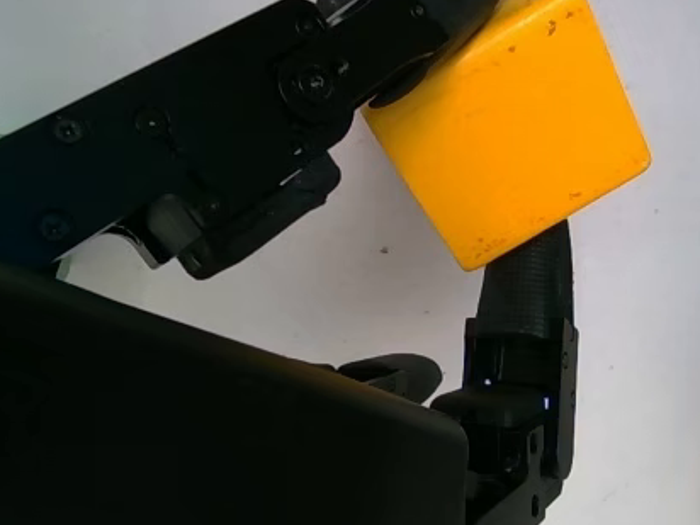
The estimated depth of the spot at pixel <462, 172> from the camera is twelve centimetres.
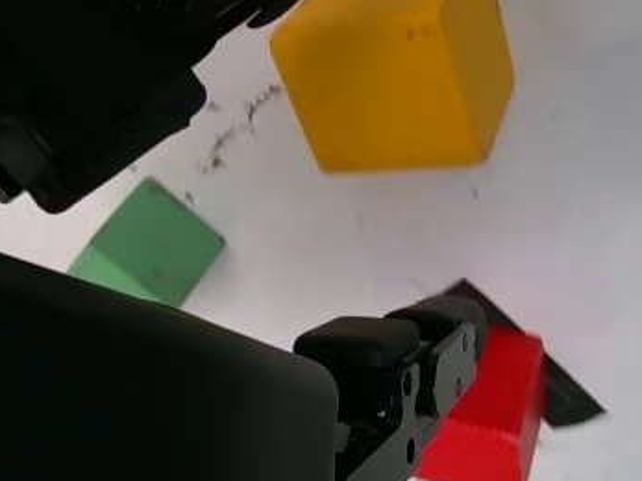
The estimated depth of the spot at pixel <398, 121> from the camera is twenty centimetres.
